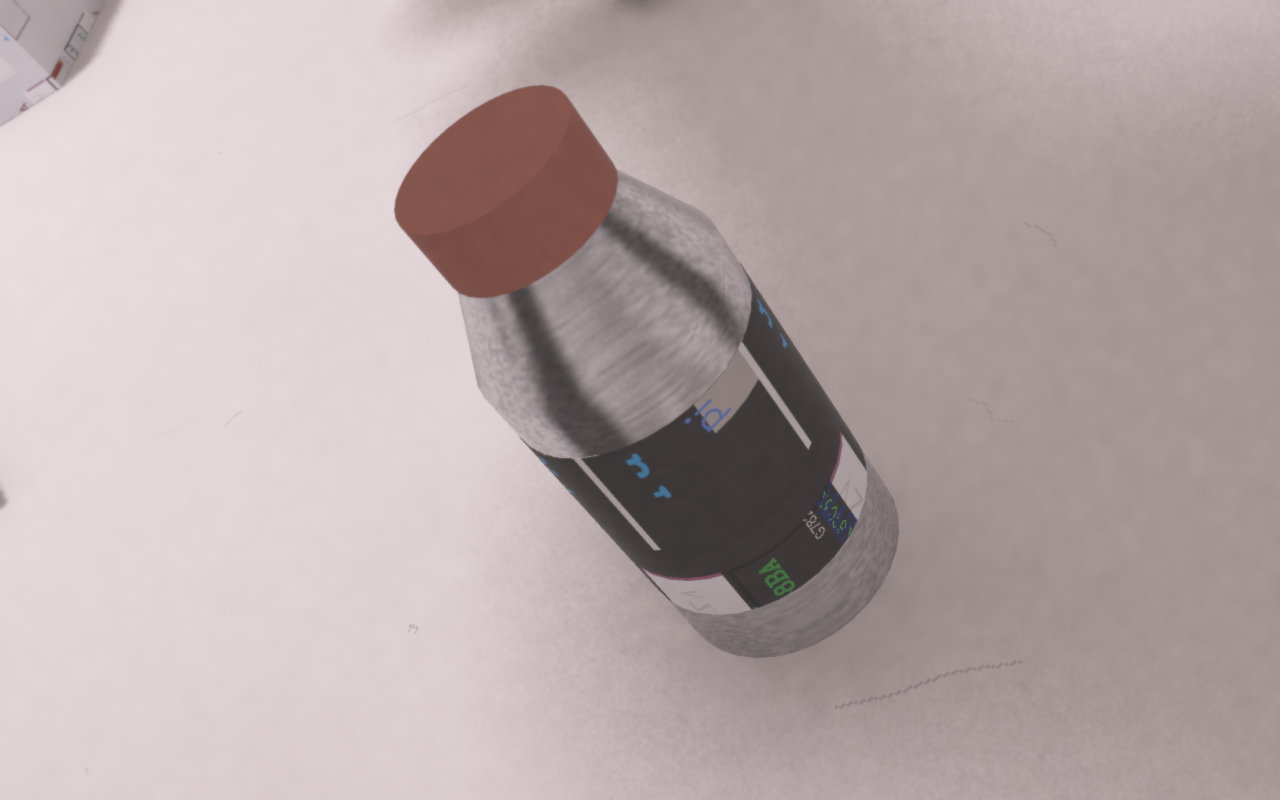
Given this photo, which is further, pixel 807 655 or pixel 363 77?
pixel 363 77

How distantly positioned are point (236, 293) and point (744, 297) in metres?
0.288

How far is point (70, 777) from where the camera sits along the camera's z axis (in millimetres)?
322

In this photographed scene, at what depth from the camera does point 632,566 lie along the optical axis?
0.270 metres

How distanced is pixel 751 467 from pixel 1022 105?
0.139m

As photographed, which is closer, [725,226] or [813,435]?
[813,435]

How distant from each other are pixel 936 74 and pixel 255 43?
0.384 meters

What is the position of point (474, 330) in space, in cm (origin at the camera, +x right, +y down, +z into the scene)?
(-2.5, -1.0, 19.9)

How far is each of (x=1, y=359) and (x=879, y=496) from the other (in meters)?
0.405

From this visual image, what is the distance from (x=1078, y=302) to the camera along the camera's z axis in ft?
0.836

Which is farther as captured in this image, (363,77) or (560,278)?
(363,77)

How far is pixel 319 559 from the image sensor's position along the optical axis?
32.7 cm

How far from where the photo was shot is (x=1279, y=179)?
0.817 feet

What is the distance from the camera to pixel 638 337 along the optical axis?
19.0cm

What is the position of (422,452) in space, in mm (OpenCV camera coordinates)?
(-54, 13, 334)

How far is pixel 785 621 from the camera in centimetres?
23.0

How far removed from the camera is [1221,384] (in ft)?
0.743

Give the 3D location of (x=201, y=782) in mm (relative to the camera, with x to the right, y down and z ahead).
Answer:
(-97, 84, 296)

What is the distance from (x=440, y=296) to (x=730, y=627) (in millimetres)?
176

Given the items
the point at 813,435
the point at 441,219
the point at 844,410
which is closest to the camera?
the point at 441,219

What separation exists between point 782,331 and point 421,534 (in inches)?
5.06

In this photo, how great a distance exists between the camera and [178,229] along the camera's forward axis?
1.677 ft

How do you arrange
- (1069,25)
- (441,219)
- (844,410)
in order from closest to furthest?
(441,219), (844,410), (1069,25)
